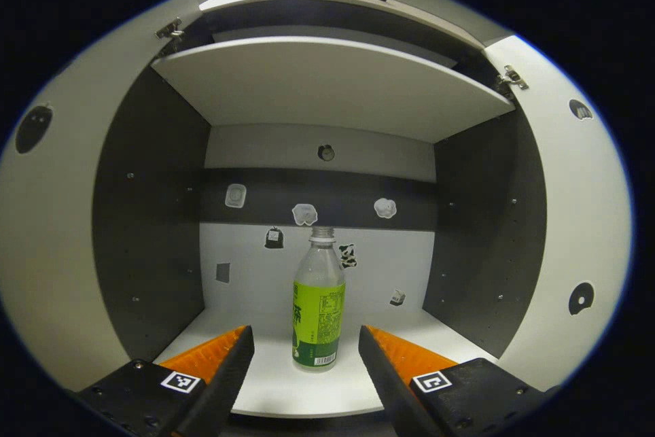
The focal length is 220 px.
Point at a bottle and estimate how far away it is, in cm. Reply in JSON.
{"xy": [319, 283], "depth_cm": 22.3}
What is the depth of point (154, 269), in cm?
23.0
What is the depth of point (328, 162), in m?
0.39
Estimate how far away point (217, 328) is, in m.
0.33
